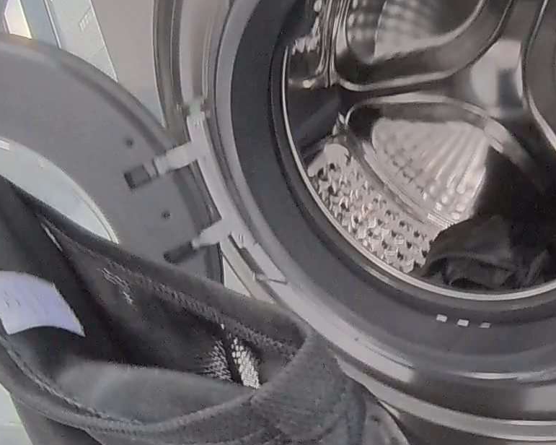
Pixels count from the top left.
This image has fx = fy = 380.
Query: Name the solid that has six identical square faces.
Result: A cube.
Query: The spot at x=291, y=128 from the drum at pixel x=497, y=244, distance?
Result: 0.25 metres
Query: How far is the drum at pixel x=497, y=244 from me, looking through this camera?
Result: 0.36 metres
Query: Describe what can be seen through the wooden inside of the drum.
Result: The drum is metal, not wooden.
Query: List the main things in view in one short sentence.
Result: There is a washing machine with its door open, a dark garment with a pale label in the foreground, and some dark fabric in the drum.
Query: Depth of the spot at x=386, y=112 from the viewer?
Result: 0.52 metres
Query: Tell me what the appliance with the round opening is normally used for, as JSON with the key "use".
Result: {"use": "washing clothes"}
